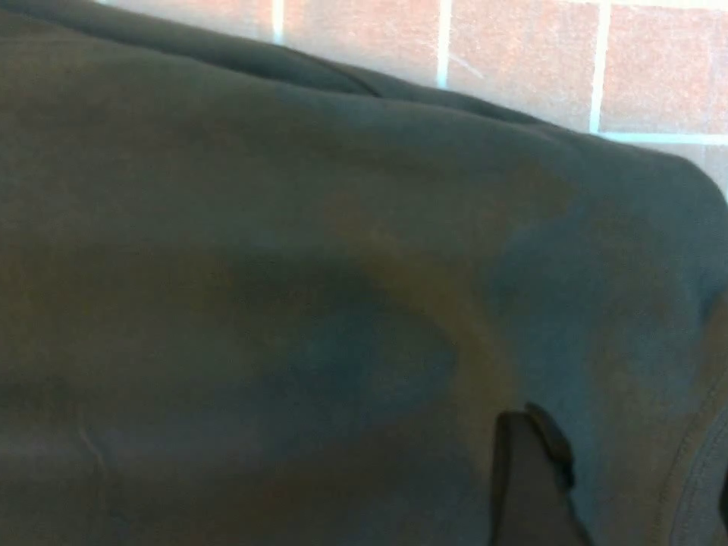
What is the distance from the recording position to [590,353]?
0.698 feet

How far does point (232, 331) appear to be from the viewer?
0.20 metres

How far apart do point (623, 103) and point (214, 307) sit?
141 millimetres

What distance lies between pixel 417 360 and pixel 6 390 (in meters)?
0.12

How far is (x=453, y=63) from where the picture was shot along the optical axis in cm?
21.1

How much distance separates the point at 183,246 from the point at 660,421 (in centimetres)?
15.7

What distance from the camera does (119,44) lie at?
0.660 ft

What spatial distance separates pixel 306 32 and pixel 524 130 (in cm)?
7.1

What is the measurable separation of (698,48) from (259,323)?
160mm

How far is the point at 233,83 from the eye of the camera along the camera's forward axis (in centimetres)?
20.1

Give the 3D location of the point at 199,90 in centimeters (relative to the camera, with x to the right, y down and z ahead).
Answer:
(-4.7, -5.2, 19.9)

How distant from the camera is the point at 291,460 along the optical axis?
0.21m

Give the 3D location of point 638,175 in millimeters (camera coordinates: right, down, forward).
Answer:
(85, -30, 212)

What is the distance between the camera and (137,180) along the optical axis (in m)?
0.20

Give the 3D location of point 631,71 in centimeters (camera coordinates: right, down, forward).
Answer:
(8.4, -6.3, 21.4)

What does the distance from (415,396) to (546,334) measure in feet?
0.15

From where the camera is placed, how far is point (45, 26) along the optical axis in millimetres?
201

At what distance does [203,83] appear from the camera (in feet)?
0.66
